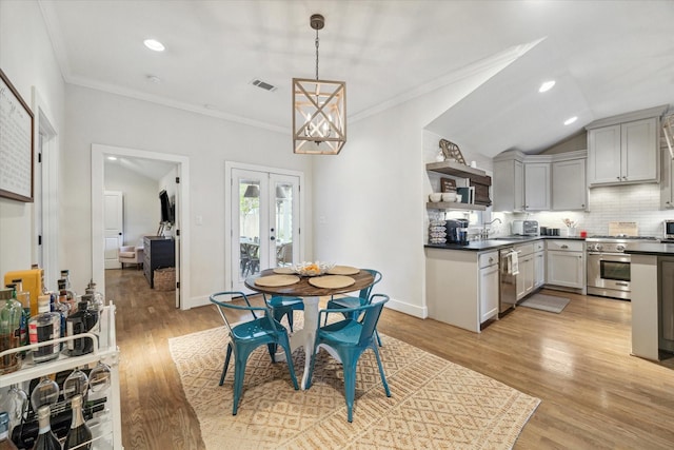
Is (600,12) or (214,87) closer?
(600,12)

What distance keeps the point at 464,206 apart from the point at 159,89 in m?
4.19

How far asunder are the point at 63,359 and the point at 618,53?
4.93 m

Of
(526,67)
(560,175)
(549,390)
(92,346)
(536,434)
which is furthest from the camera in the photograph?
(560,175)

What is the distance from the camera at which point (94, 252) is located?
323 centimetres

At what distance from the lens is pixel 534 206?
5219mm

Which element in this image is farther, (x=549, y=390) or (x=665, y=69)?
(x=665, y=69)

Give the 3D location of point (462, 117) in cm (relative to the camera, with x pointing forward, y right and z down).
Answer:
(353, 159, -136)

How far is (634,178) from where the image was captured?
14.0ft

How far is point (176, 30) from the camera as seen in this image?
7.88 feet

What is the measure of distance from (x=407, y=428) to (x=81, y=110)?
4.48 m

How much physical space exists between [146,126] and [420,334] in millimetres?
4224

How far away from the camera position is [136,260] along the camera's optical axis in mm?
7047

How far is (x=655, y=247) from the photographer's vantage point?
8.77 feet

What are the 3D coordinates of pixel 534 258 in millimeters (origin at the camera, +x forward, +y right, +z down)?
(4457, 3157, 539)

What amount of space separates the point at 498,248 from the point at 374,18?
110 inches

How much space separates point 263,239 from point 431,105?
320 cm

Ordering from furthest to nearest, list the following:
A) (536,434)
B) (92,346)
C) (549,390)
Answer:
(549,390), (536,434), (92,346)

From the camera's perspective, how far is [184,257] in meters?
3.87

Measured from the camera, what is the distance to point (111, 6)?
2141 mm

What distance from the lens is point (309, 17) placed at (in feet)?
7.37

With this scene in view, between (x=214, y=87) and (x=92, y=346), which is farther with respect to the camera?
(x=214, y=87)

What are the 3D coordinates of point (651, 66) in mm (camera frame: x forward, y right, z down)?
(3164, 3568, -1793)
